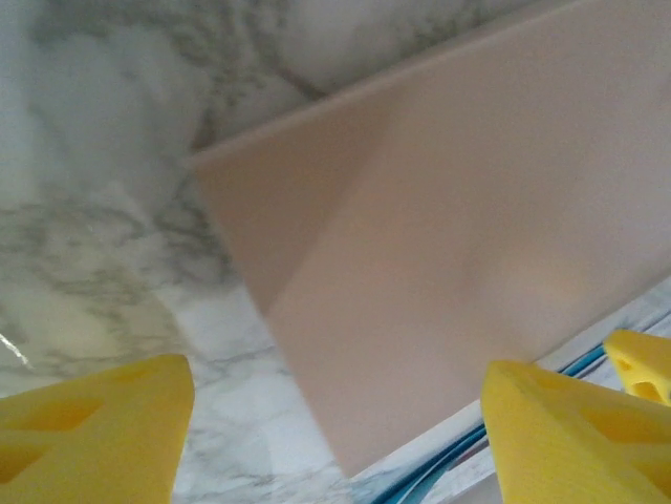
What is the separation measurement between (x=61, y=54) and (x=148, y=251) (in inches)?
1.32

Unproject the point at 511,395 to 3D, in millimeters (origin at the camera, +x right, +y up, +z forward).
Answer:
(35, -28, 80)

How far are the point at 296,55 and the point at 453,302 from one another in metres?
0.108

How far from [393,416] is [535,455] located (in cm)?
13.9

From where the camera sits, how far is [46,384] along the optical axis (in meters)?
0.081

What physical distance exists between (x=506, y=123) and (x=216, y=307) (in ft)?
0.256

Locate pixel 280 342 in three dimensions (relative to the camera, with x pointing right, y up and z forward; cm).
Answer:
(-1.4, -2.5, 11.1)

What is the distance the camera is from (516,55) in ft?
0.269

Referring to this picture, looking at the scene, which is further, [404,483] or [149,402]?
[404,483]

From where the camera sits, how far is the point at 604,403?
69 mm

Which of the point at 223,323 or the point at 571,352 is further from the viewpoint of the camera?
the point at 571,352

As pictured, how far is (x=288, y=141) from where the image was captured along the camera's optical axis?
71mm

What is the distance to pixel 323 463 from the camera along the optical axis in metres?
0.198

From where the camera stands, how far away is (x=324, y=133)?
0.073 metres

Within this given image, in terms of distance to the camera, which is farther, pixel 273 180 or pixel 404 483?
pixel 404 483

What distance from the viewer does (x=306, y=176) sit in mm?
78

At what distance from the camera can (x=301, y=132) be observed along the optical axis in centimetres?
7.1

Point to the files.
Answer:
(435, 482)
